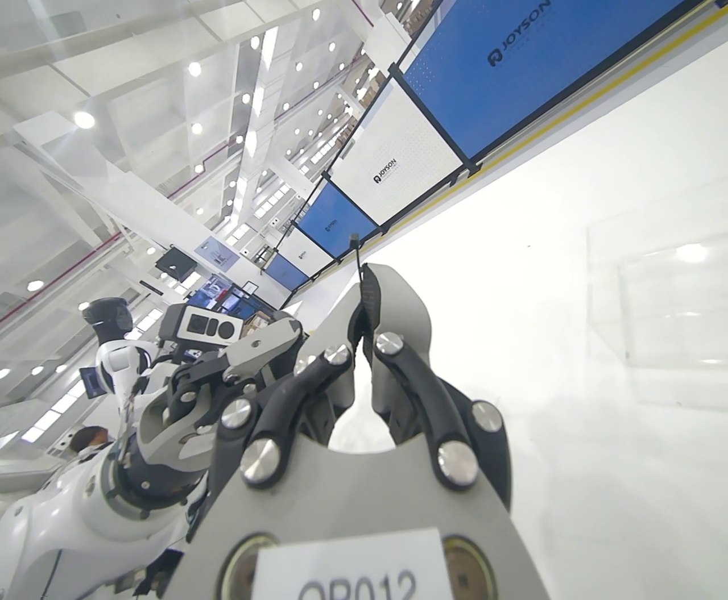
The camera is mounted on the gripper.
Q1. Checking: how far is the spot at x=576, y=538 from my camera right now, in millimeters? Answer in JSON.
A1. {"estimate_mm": 125}

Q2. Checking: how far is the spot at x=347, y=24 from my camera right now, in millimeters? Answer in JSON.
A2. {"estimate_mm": 5842}

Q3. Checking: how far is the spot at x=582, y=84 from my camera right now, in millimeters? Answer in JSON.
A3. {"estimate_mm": 1632}

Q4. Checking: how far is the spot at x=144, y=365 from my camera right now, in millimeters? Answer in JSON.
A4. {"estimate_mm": 1363}

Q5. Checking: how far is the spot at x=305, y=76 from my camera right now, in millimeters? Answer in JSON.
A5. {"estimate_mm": 5957}

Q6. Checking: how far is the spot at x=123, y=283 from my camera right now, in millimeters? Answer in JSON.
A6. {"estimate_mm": 5346}

